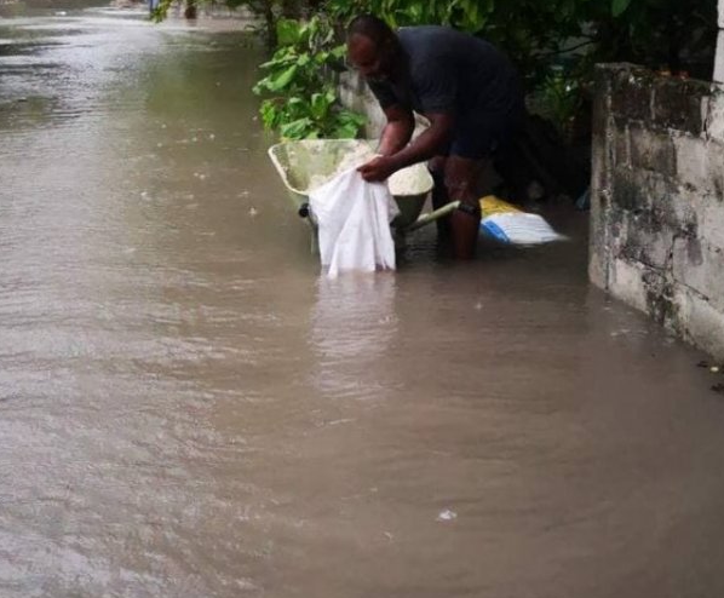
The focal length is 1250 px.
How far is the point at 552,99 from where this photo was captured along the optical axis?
907 cm

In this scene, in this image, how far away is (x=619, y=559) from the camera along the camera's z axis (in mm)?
3503

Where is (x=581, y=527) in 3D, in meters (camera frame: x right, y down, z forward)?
(0.65, 0.68, 3.70)

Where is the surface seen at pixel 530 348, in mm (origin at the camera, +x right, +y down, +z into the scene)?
(723, 210, 5330)

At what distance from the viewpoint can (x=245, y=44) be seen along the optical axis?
806 inches

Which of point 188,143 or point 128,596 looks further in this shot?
point 188,143

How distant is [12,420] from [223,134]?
6.88 meters

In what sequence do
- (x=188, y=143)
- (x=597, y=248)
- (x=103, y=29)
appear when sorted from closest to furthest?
(x=597, y=248) < (x=188, y=143) < (x=103, y=29)

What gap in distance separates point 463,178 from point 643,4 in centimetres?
129

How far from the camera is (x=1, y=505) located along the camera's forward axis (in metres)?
3.96

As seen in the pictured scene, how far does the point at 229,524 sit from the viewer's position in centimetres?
378

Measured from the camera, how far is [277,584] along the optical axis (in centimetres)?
343

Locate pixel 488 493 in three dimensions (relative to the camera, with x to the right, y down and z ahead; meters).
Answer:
(0.40, 0.62, 3.94)

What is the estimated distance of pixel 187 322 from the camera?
5.74 m

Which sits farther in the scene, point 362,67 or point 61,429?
point 362,67

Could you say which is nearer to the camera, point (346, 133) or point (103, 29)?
point (346, 133)

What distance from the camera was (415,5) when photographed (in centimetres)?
711

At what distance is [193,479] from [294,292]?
7.25ft

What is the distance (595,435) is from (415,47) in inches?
105

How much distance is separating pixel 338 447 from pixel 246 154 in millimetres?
6191

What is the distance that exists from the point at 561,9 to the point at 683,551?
384cm

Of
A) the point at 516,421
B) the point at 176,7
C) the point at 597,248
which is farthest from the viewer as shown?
the point at 176,7

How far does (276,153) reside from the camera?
739 cm
